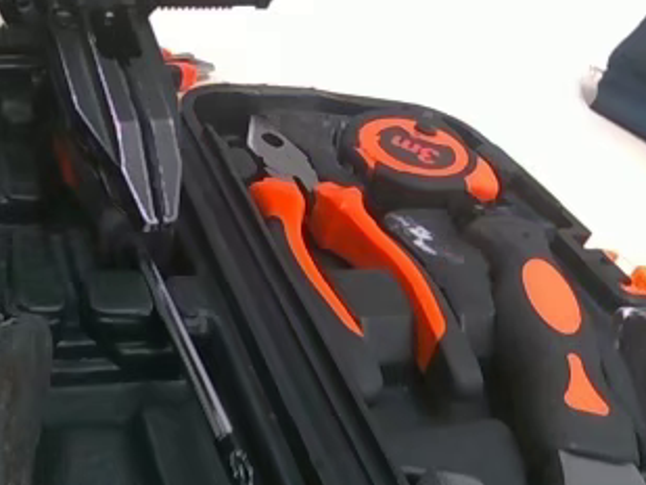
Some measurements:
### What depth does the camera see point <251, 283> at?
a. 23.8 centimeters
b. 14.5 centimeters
a.

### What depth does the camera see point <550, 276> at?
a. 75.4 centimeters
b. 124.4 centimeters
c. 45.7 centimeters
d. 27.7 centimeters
d.

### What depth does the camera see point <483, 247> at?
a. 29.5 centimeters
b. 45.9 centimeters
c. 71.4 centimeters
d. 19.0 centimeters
a.

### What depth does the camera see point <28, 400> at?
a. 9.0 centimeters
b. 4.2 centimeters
a.

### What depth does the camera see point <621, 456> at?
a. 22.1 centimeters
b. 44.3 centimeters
a.

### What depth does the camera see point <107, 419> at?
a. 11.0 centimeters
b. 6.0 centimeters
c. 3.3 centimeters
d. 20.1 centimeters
d.

